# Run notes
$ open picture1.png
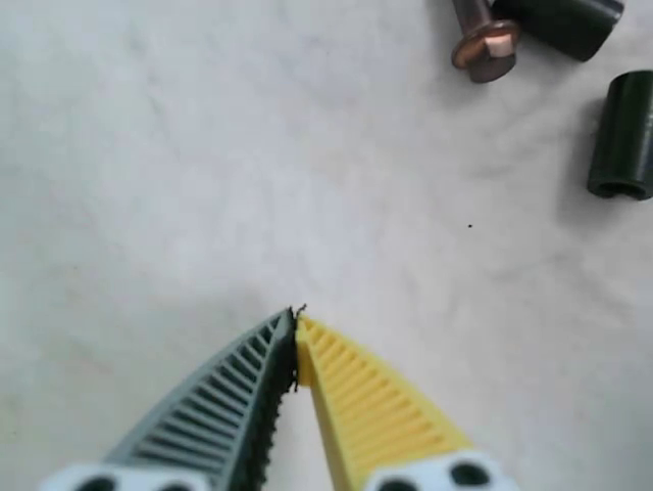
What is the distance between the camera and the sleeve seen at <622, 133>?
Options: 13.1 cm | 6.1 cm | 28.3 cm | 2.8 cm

13.1 cm

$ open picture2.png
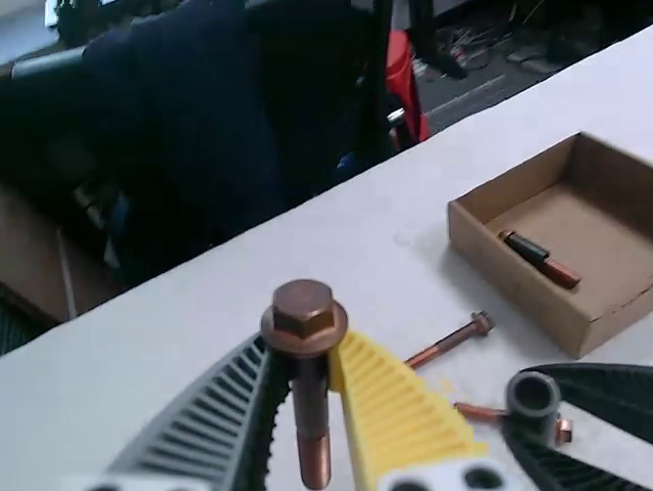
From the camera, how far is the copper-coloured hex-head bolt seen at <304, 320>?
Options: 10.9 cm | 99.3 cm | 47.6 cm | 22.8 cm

10.9 cm

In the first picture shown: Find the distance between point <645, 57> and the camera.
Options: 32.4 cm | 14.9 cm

14.9 cm

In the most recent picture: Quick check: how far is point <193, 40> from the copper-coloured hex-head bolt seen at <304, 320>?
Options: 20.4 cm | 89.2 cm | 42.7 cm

42.7 cm

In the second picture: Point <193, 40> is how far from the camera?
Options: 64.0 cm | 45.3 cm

45.3 cm

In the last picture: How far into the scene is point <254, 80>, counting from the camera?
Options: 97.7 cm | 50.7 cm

50.7 cm

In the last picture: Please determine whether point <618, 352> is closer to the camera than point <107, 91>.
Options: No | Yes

Yes

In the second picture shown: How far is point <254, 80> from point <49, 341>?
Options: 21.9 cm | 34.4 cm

34.4 cm

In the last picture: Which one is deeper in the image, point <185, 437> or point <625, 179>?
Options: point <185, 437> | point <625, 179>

point <625, 179>

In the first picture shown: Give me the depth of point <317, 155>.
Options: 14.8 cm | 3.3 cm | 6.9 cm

14.8 cm

